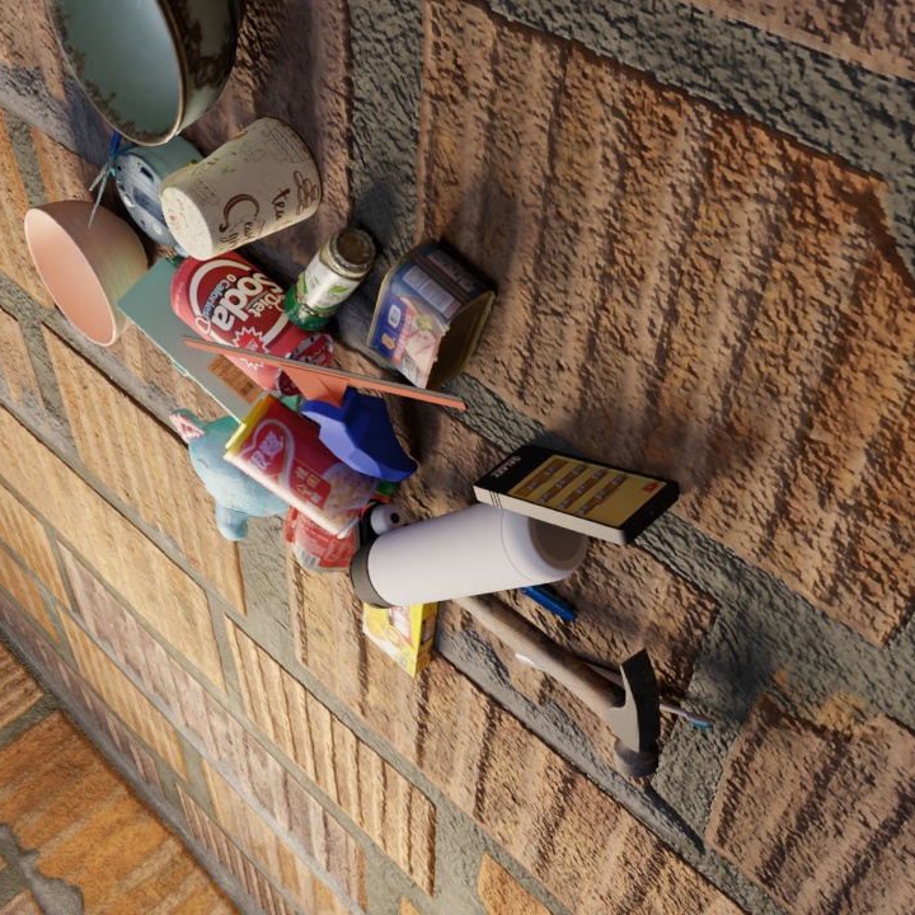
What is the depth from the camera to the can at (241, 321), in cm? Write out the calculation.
Edge pixels: (190, 257), (323, 365)
Actual size across the view: about 14.5 cm
Size in the image = sqrt((323 - 190)^2 + (365 - 257)^2) = 171 px
Focal length: about 1170 px
Depth = focal length * actual size / size in the image = 1170 * 14.5 / 171 = 99.2 cm
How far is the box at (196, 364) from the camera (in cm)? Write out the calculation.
Edge pixels: (139, 279), (260, 396)
Actual size across the view: about 15.4 cm
Size in the image = sqrt((260 - 139)^2 + (396 - 279)^2) = 168 px
Depth = focal length * actual size / size in the image = 1170 * 15.4 / 168 = 107.2 cm
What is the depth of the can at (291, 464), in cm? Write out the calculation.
Edge pixels: (240, 422), (363, 509)
Actual size across the view: about 12.6 cm
Size in the image = sqrt((363 - 240)^2 + (509 - 422)^2) = 151 px
Depth = focal length * actual size / size in the image = 1170 * 12.6 / 151 = 97.6 cm
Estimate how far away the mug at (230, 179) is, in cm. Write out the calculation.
Edge pixels: (167, 227), (312, 155)
Actual size across the view: about 12.2 cm
Size in the image = sqrt((312 - 167)^2 + (227 - 155)^2) = 162 px
Depth = focal length * actual size / size in the image = 1170 * 12.2 / 162 = 88.1 cm
